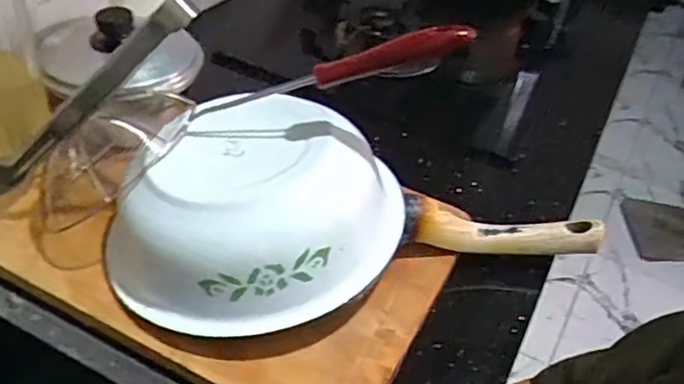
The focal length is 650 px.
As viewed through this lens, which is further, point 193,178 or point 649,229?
point 649,229

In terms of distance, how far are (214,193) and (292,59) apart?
2.098ft

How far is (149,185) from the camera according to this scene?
1.704 feet

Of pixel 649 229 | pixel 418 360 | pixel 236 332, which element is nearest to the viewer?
pixel 236 332

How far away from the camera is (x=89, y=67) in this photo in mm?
681

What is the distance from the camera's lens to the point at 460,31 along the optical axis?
0.477 metres

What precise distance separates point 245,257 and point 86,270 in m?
0.177

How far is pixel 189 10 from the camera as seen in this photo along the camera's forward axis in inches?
19.95

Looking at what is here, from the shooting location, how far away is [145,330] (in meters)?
0.524

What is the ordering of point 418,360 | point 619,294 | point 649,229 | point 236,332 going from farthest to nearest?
1. point 649,229
2. point 619,294
3. point 418,360
4. point 236,332

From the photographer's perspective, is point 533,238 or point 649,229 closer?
point 533,238

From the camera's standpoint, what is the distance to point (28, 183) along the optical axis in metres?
0.611

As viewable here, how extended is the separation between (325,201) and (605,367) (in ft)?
0.791

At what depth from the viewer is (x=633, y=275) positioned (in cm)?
180.2

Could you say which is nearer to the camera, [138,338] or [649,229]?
[138,338]

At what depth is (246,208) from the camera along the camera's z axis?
1.625 ft

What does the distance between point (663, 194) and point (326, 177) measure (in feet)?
6.119

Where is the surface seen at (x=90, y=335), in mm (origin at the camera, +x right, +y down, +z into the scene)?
(-207, 118, 539)

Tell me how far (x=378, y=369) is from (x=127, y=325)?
0.206m

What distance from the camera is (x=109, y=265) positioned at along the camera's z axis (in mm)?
563

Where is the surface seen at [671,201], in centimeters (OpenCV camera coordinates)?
(105.1, 3.1, 208.8)

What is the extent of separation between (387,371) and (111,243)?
10.11 inches

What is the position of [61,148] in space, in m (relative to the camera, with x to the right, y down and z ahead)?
(-0.251, -0.039, 0.586)
